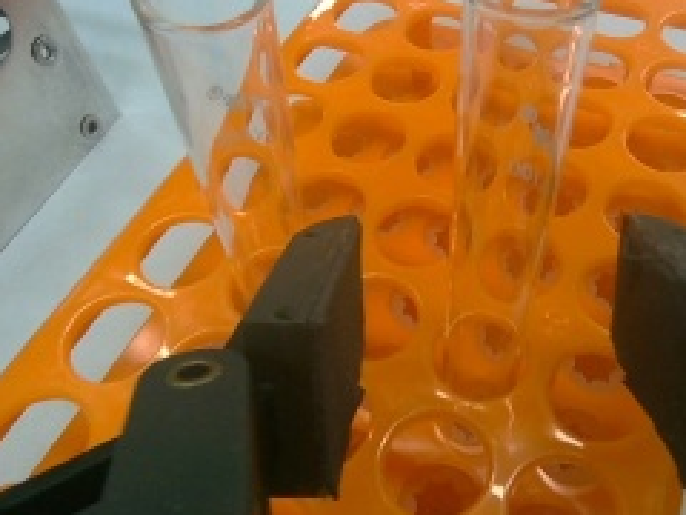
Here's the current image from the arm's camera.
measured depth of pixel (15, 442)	175 mm
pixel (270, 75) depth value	81 mm
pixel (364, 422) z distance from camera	112 mm
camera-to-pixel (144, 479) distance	60 mm
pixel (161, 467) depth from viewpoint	61 mm
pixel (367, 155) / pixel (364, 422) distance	67 mm
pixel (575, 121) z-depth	148 mm
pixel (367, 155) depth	152 mm
